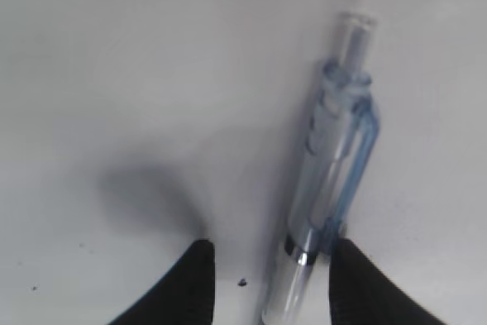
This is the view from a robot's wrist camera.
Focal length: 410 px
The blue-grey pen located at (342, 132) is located 4.8 cm from the end effector's fingertips.
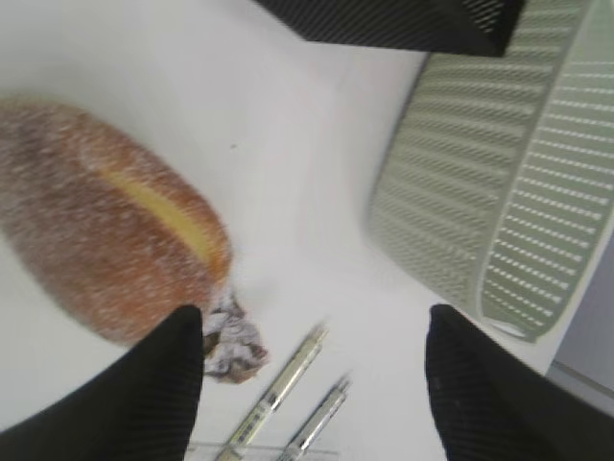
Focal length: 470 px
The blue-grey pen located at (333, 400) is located 24.3 cm from the end effector's fingertips.
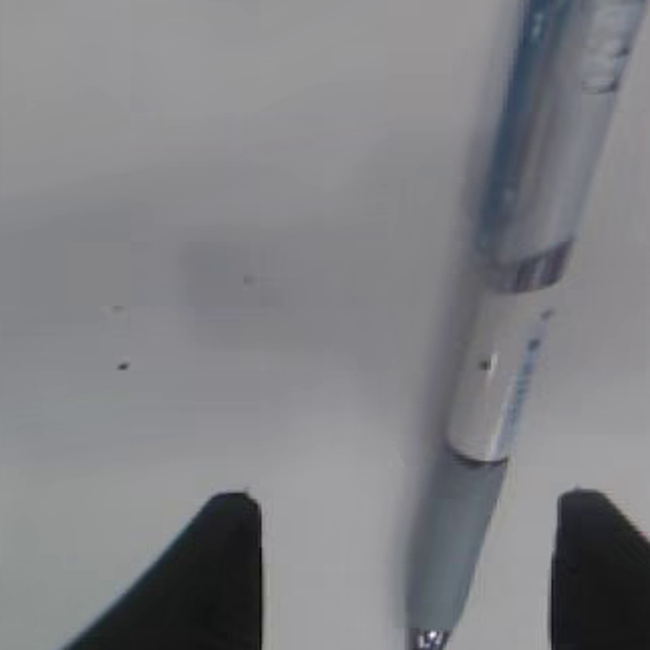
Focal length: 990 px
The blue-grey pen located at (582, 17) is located 7.7 cm from the end effector's fingertips.
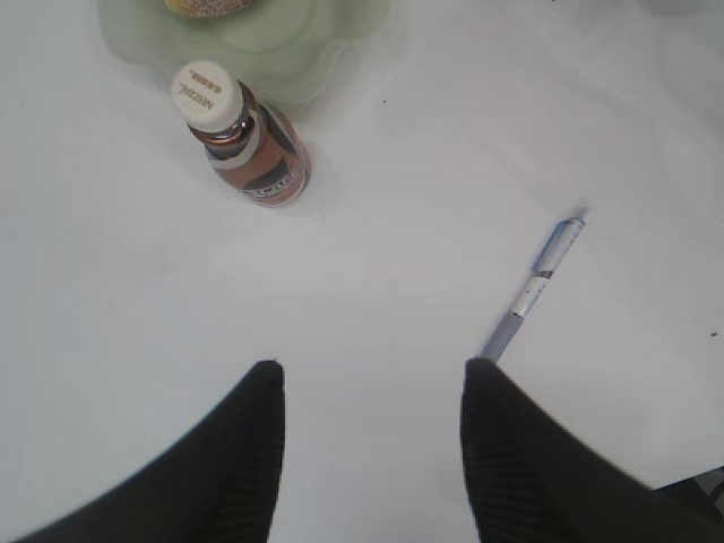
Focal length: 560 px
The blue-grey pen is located 32.5 cm from the end effector's fingertips.
